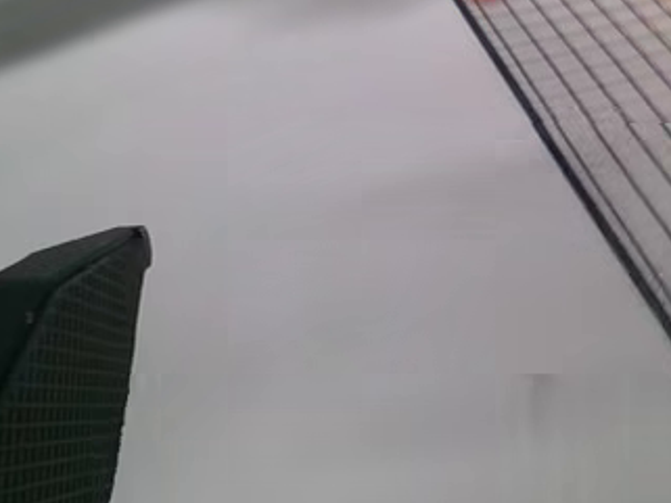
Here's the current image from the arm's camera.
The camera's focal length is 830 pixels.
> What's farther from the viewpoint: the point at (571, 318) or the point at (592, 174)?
point at (592, 174)
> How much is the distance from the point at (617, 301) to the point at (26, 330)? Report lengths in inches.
8.4
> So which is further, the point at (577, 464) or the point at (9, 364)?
point at (577, 464)
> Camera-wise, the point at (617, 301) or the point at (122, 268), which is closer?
point at (122, 268)
